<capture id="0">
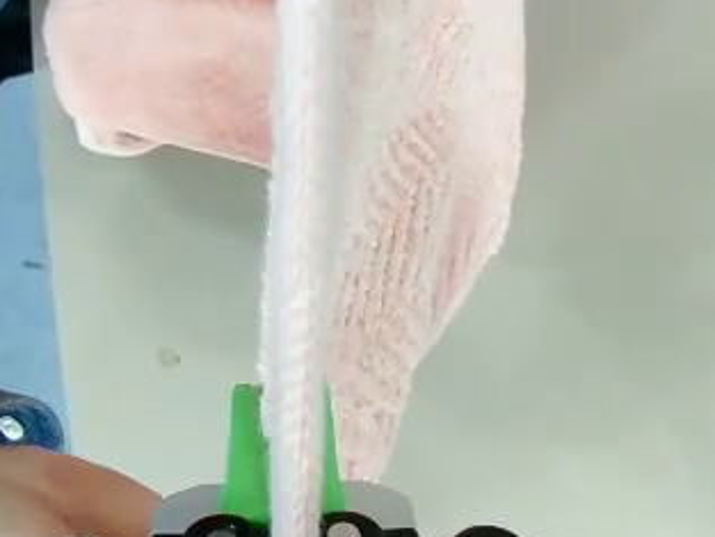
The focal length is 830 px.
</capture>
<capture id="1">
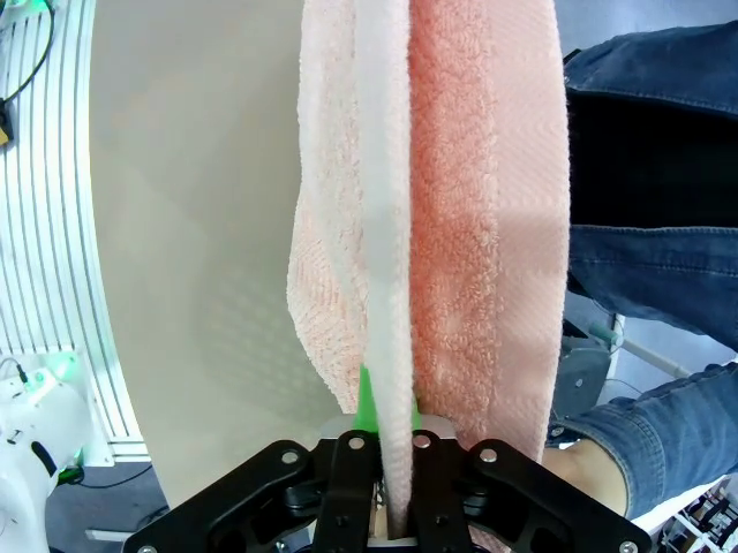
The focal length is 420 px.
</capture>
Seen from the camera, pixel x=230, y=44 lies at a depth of 16 inches.
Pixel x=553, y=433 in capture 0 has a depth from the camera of 22 inches.
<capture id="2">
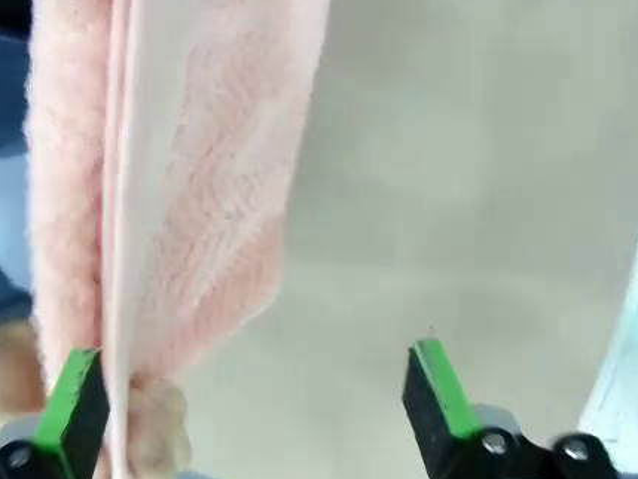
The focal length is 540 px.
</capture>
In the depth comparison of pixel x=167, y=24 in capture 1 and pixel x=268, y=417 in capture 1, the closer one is pixel x=167, y=24 in capture 1.
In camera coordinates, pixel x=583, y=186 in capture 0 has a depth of 20 inches.
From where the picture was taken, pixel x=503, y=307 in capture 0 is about 21 inches away.
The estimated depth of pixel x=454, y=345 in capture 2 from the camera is 24 inches.
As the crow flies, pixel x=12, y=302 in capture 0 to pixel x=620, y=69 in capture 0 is 64 inches.
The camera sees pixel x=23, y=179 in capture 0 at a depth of 65 inches.
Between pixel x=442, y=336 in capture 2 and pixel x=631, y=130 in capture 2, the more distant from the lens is pixel x=442, y=336 in capture 2.
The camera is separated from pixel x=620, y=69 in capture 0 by 18 inches.
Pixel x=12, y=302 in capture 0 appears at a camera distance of 70 inches.
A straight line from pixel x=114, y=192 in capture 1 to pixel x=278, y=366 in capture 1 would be 12 inches long.
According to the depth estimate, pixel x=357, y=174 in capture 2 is 23 inches from the camera.
